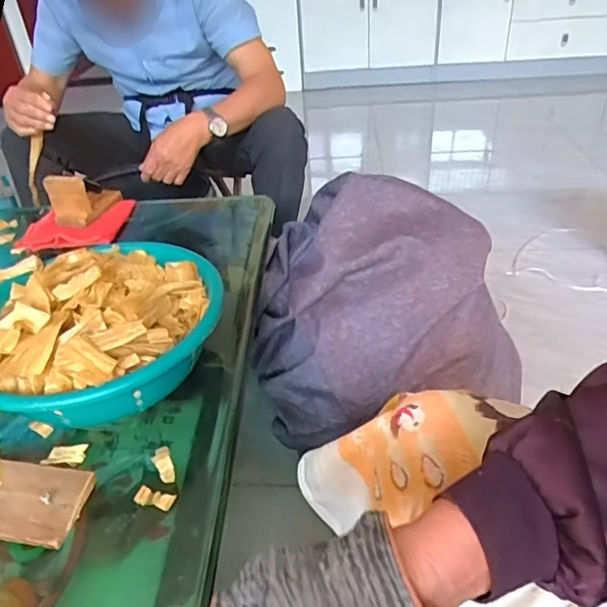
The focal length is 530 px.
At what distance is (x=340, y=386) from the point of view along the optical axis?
2.505 feet

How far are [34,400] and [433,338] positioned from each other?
526 millimetres

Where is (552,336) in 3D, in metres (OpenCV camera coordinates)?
(0.609, 0.080, 1.307)

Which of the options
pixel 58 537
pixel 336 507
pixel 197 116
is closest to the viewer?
pixel 58 537

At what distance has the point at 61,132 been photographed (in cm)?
129.4

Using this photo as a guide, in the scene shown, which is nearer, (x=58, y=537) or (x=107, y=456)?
(x=58, y=537)

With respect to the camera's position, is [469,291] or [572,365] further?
[572,365]

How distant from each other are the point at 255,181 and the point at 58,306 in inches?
32.83

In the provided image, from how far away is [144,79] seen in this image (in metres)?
1.235

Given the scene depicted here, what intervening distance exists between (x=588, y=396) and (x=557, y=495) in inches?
3.23

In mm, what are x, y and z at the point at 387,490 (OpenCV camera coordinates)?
(72, 161, 458)

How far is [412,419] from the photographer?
17.73 inches

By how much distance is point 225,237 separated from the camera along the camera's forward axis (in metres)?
1.510

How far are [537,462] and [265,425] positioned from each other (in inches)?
32.68

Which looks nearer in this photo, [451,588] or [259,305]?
[451,588]

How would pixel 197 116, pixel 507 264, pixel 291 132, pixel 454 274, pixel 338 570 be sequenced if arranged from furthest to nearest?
pixel 507 264
pixel 291 132
pixel 197 116
pixel 454 274
pixel 338 570

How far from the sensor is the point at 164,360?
18.99 inches

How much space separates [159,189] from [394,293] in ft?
2.355

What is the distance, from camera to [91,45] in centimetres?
120.0

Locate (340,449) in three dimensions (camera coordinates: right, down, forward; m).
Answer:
(0.035, 0.138, 0.505)

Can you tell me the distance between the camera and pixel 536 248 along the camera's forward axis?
175.8 cm

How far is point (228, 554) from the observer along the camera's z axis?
3.024 ft

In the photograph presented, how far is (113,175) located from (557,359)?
1.109 metres
